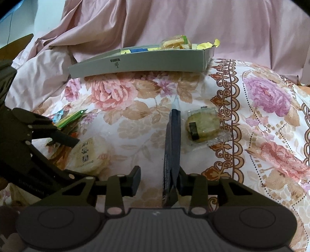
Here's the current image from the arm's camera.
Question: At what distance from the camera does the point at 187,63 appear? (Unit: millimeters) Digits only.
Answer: 199

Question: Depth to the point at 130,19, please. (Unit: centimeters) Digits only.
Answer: 39.9

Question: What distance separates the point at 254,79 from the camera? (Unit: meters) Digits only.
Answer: 0.192

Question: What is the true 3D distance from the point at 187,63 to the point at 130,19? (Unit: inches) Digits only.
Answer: 16.0

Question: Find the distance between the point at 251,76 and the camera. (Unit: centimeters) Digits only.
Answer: 20.1

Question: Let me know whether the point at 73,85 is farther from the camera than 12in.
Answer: Yes.

